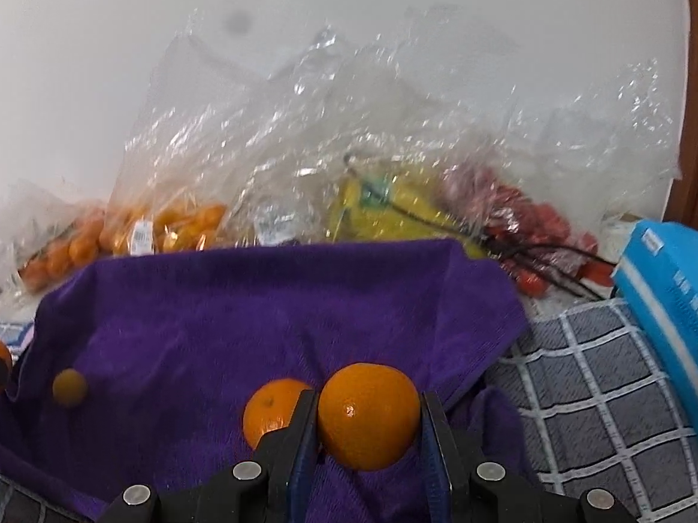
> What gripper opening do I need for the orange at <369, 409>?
About 1.2 inches, judging by the image.
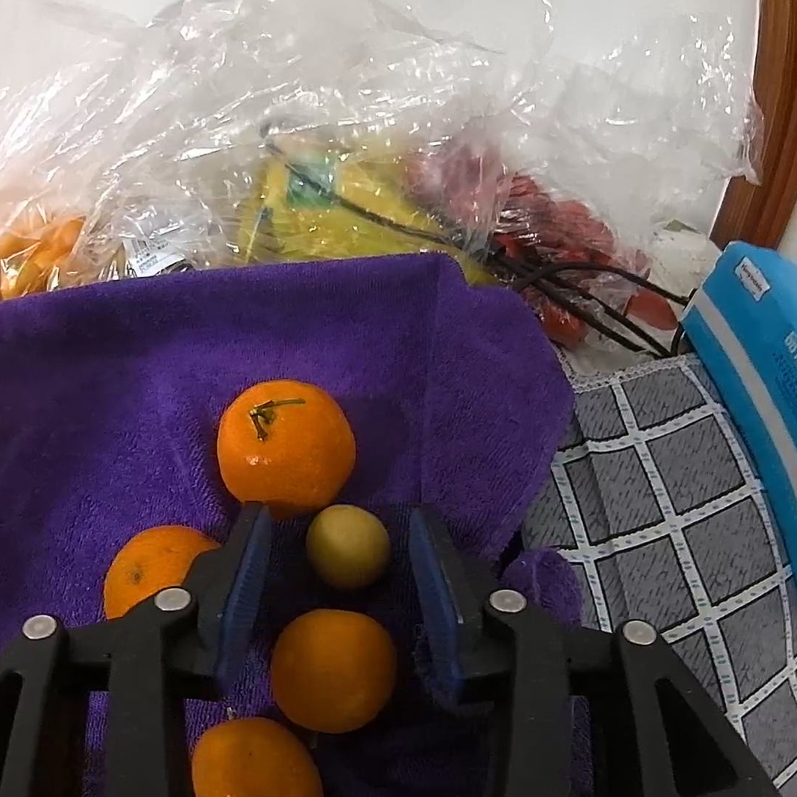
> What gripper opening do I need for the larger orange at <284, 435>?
About 1.6 inches, judging by the image.
